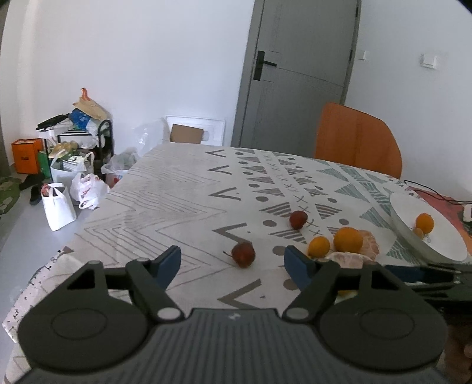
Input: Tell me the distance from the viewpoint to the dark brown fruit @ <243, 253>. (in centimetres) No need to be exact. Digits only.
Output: 20
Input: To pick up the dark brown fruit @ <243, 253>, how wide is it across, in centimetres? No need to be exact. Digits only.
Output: 2
